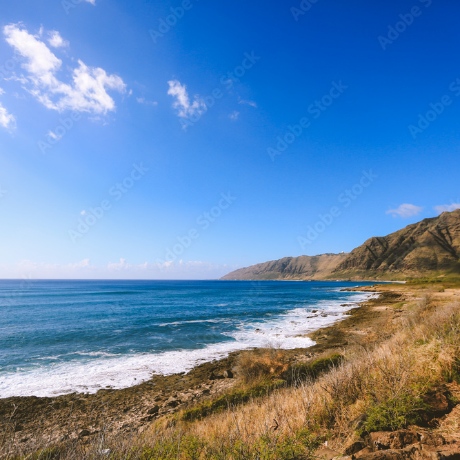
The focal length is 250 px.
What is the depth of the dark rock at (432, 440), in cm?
369.5
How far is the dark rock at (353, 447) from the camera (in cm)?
387.7
